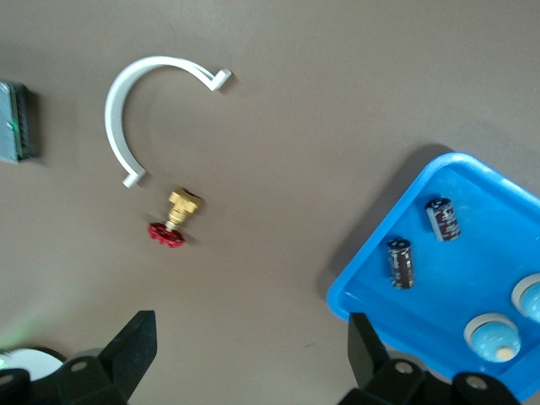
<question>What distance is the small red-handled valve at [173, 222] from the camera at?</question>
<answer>Roughly 434 mm.</answer>
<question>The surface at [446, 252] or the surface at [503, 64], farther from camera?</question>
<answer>The surface at [446, 252] sits farther back.</answer>
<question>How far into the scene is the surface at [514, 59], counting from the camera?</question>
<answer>351 mm.</answer>
